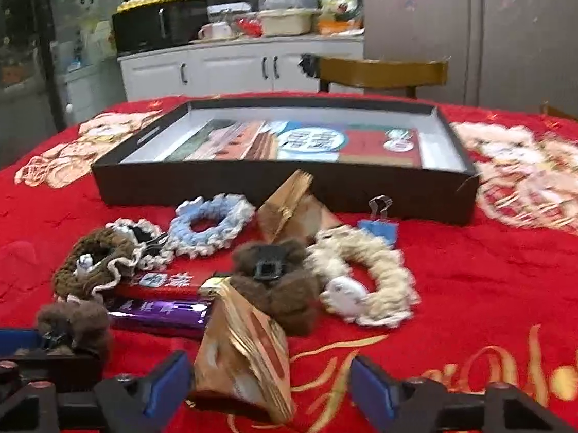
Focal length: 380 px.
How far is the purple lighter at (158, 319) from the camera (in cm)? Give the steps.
Actual size ≈ 1.9 cm
Edge pixels: (157, 334), (160, 300)
Size in the image = √((160 − 157)² + (334 − 300)²) = 34 px
Depth = focal length × actual size ÷ size in the image = 380 × 1.9 ÷ 34 = 21.2 cm
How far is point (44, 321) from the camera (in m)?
0.166
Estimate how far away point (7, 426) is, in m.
0.064
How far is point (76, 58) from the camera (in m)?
1.710
